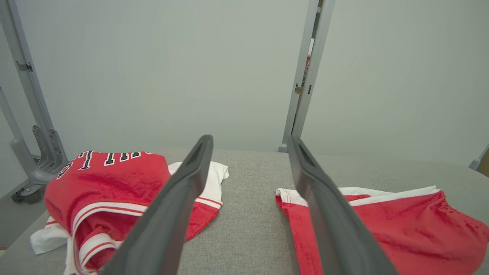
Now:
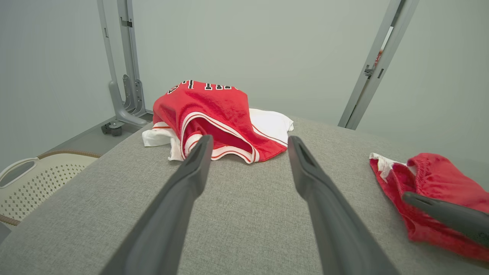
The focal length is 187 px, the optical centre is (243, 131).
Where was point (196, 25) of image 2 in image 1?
[111, 62]
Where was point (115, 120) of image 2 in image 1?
[29, 183]
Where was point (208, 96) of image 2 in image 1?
[108, 174]
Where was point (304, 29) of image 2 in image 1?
[230, 57]
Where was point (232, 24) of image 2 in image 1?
[153, 57]
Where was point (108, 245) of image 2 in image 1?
out of view
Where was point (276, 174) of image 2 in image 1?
[206, 254]
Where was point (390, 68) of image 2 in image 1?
[317, 81]
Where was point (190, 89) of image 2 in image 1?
[84, 170]
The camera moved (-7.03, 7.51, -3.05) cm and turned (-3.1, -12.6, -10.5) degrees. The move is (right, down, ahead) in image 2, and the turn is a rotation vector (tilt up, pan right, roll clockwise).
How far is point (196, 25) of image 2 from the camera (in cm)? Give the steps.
Match in image 1: (111, 62)
Lens distortion: small
Corrected for the turn = (111, 62) rotated by (3.1, 12.6, 10.5) degrees = (176, 41)
Parallax in x = 176 − 196 = -20 px
Pixels from centre = 176 − 243 = -67 px
Depth = (focal length × move right − pixels from centre × move ahead) ÷ parallax = (187 × (-7.03) − (-67) × (-3.05)) ÷ (-20) = (-1314.61 − 204.35) ÷ (-20) = -1518.96 ÷ (-20) = 75.9 cm
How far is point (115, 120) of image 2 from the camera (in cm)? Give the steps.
Match in image 1: (29, 183)
Lens distortion: too large to triangulate
Estimated depth ≈ 88.4 cm
